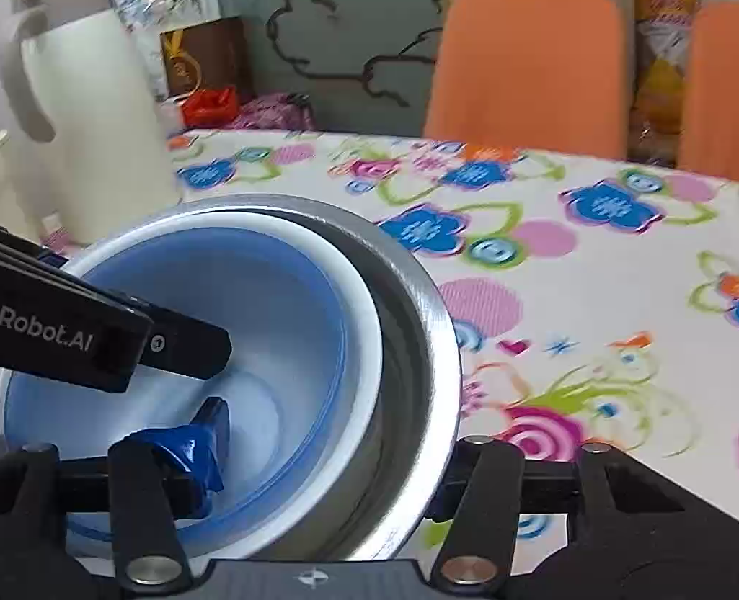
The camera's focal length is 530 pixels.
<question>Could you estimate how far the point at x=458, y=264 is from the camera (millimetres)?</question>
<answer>371 mm from the camera.</answer>
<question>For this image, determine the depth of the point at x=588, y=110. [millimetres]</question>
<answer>It's about 790 mm away.</answer>
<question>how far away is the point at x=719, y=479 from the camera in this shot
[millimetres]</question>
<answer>207 mm from the camera.</answer>
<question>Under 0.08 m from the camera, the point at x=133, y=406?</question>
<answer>No</answer>
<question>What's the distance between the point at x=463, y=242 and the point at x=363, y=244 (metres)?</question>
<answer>I get 0.270 m.</answer>
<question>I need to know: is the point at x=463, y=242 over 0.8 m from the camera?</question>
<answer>No</answer>
